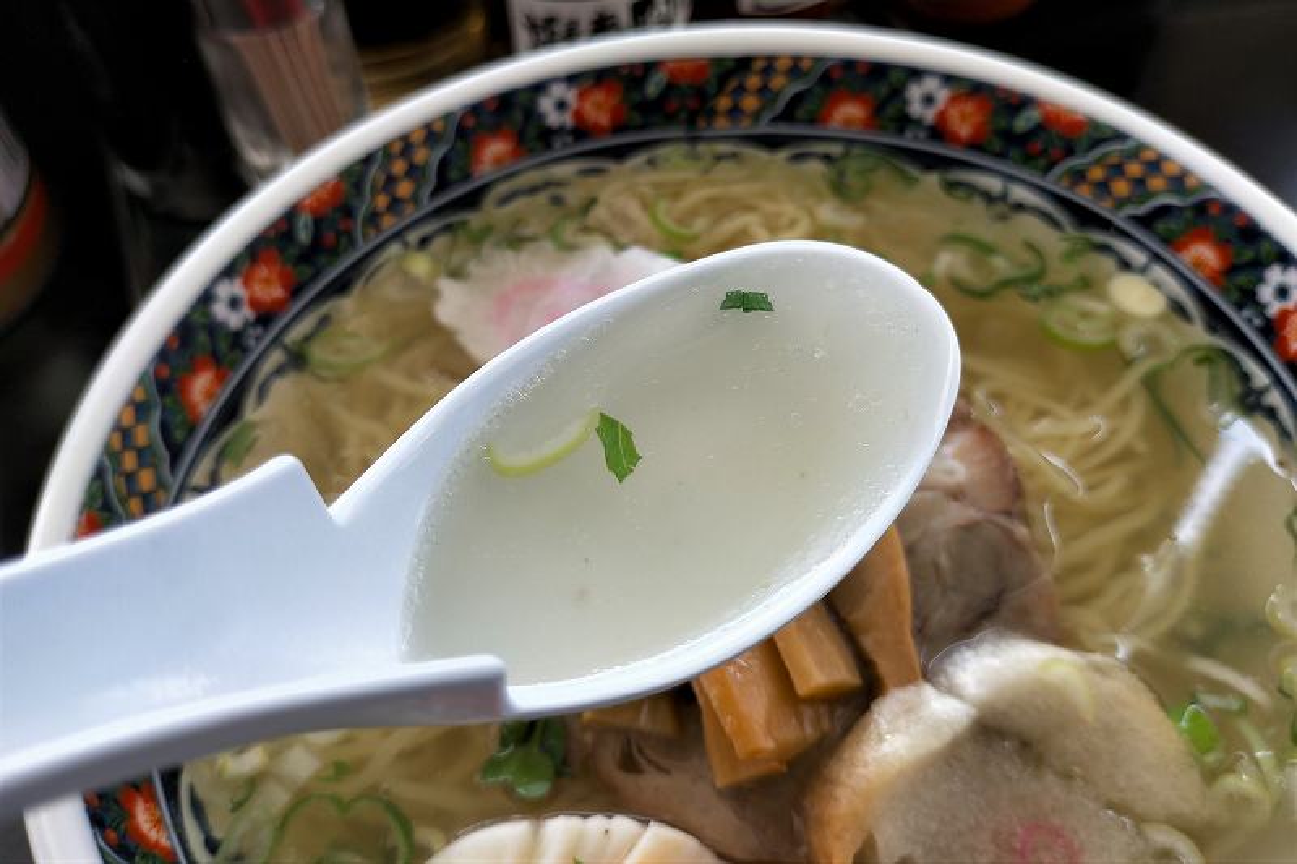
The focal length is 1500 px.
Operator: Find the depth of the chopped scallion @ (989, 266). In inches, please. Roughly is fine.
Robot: Approx. 10 inches.
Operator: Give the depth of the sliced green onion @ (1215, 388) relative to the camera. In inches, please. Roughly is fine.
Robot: Approx. 9 inches.
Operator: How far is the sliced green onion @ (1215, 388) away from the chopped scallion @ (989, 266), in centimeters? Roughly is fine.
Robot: Approx. 4 centimeters.
